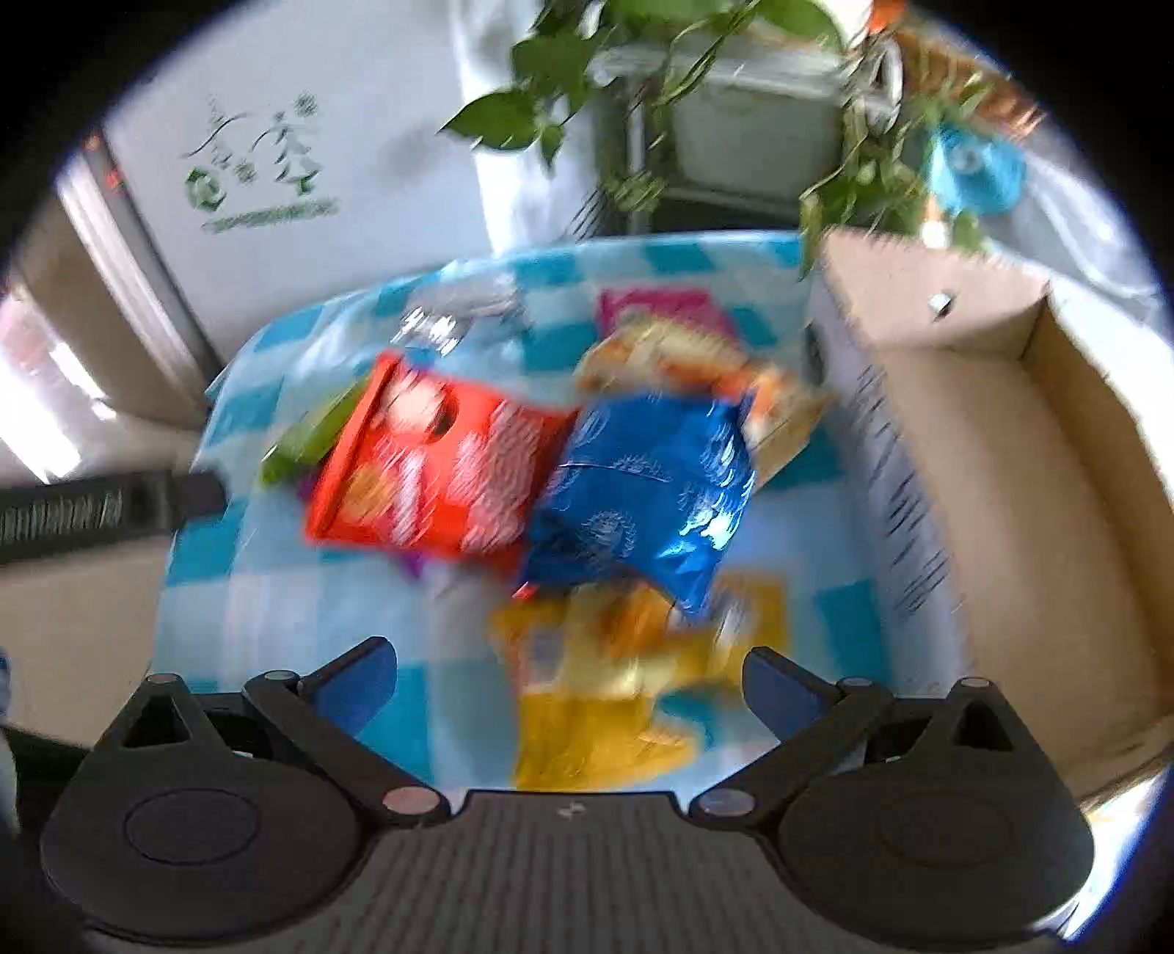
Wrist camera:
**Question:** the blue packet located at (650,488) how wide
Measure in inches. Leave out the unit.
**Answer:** 3

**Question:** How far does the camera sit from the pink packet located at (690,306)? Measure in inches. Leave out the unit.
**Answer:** 13

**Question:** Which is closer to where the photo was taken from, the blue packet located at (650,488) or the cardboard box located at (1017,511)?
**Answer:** blue packet

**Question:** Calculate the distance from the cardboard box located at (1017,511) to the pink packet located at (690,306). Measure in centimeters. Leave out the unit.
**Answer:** 24

